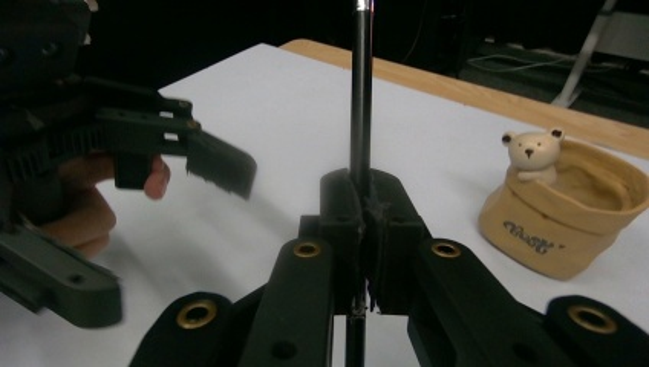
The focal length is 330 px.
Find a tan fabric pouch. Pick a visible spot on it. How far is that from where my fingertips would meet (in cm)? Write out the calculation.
Where the fingertips would meet: pixel (350, 202), depth ~ 11.2 cm
Tan fabric pouch: pixel (553, 224), depth ~ 21.6 cm
Forward = object depth - fingertip depth = 21.6 - 11.2 = 10.4 cm
Right of the fingertips ~ 14.1 cm
Down from the fingertips ~ 2.0 cm
Distance = sqrt(forward**2 + right**2 + down**2) = sqrt(10.4**2 + 14.1**2 + 2.0**2) = 17.6 cm
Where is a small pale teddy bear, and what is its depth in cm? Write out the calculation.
Pixel: (534, 147)
Opposite edges: (533, 132), (533, 179)
Apparent size = 179 - 132 = 47 px
True size ~ 3.0 cm
Depth = focal length * true size / apparent size = 330 * 3.0 / 47 = 21.1 cm
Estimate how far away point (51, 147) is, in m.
0.154
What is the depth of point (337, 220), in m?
0.078
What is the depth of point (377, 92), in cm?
46.6
